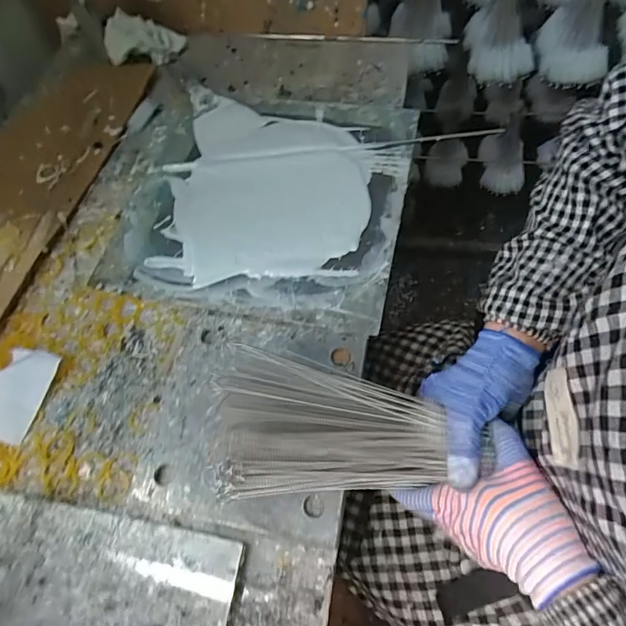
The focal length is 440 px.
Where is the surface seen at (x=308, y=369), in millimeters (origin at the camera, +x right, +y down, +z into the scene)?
(-5, 56, 438)

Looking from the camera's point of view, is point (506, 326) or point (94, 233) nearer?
point (506, 326)

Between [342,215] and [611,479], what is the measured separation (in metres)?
0.385

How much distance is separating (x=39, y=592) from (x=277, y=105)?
612mm

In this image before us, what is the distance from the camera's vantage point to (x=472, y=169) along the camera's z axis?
1186mm

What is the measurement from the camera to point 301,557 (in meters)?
0.368

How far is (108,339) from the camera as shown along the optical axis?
0.470 metres

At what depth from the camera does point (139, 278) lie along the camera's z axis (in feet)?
1.634

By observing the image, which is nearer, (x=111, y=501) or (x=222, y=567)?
(x=222, y=567)

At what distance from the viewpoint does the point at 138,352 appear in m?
0.461

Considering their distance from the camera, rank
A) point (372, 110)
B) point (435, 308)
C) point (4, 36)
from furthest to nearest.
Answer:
point (435, 308) > point (4, 36) > point (372, 110)

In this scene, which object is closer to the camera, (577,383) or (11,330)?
(577,383)

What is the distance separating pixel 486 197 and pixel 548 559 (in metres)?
1.098

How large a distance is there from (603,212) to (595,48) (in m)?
0.607

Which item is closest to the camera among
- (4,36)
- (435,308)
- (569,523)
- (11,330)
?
(569,523)

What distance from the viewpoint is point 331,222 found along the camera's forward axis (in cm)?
52.0

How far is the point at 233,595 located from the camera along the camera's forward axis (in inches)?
13.92

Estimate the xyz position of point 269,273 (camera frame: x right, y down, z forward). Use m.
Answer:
(-0.048, -0.045, 0.490)

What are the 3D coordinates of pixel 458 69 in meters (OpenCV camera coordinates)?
(0.450, -0.751, 1.344)

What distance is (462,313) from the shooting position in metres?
1.223

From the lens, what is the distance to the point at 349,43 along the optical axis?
2.234 feet

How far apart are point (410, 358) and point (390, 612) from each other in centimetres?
26.9

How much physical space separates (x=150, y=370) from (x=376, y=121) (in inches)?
17.09
